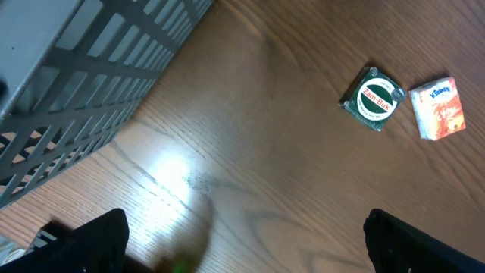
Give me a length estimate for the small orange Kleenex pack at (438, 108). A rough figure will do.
3 inches
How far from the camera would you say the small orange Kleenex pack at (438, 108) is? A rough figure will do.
13 inches
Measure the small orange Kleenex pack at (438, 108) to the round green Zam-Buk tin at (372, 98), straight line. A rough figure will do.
3 inches
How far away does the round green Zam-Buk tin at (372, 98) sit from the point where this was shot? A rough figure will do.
13 inches
